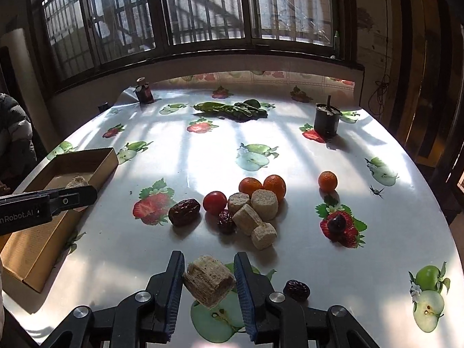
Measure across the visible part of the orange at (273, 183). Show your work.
True size ~ 3.3 cm
Edges: (266, 177), (285, 194)
Apparent size = sqrt((285 - 266)**2 + (194 - 177)**2) = 25 px
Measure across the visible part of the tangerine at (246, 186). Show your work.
True size ~ 2.9 cm
Edges: (240, 191), (258, 180)
Apparent size = sqrt((258 - 240)**2 + (191 - 180)**2) = 21 px
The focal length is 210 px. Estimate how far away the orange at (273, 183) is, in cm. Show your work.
Distance = focal length * true size / apparent size = 210 * 3.3 / 25 = 27.7 cm
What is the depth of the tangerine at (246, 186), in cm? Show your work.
Distance = focal length * true size / apparent size = 210 * 2.9 / 21 = 29.0 cm
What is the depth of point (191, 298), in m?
0.20
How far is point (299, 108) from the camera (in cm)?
51.9
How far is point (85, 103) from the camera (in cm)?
148.5
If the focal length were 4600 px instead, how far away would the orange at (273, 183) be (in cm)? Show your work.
Distance = focal length * true size / apparent size = 4600 * 3.3 / 25 = 607.2 cm
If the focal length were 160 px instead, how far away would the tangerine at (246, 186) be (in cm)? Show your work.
Distance = focal length * true size / apparent size = 160 * 2.9 / 21 = 22.1 cm
